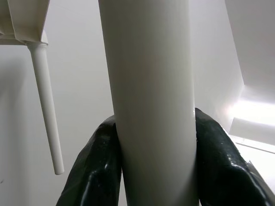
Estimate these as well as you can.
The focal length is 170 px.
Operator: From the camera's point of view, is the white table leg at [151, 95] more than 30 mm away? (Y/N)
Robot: Y
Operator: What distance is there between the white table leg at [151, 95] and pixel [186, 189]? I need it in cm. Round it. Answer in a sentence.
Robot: Measured point to point, the white table leg at [151, 95] and pixel [186, 189] are 4 cm apart.
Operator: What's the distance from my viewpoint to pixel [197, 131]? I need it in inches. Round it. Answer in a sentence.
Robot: Pixel [197, 131] appears at a camera distance of 3 in.
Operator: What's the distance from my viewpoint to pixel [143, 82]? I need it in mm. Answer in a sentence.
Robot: Looking through the camera, pixel [143, 82] is about 58 mm away.
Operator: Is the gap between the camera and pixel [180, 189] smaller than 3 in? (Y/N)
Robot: Y
